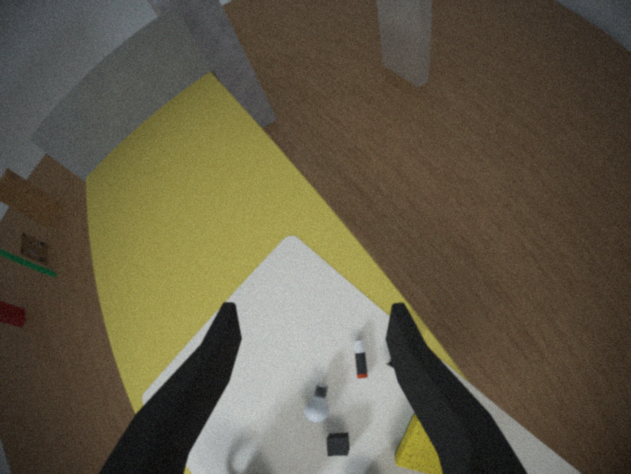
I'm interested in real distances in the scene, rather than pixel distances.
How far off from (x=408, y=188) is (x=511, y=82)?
1.214 meters

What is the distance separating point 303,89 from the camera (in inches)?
69.34

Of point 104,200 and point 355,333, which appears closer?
point 355,333

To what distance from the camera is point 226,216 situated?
48.0cm

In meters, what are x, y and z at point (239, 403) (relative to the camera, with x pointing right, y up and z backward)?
(-0.110, -0.241, -0.357)

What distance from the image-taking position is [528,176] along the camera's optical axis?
3.931 ft

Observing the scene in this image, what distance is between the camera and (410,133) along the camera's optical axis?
144.2cm

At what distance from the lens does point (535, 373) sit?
0.878 metres

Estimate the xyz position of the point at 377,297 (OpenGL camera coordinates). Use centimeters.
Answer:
(8.4, -8.1, -37.6)

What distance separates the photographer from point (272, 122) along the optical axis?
66.80 inches

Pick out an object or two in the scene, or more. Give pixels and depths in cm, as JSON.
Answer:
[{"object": "block", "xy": [337, 444], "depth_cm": 29.0}, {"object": "bulb", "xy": [317, 404], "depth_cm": 31.4}, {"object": "battery", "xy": [360, 359], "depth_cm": 33.6}]

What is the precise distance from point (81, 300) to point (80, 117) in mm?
1688

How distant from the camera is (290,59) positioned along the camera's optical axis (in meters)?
1.948

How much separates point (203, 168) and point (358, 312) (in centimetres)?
40.8

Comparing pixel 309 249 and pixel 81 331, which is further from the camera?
pixel 81 331

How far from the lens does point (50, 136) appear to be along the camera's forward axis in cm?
50.5

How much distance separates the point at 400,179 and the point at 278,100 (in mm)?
1011

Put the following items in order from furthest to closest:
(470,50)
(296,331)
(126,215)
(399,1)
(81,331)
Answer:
(470,50)
(81,331)
(399,1)
(126,215)
(296,331)
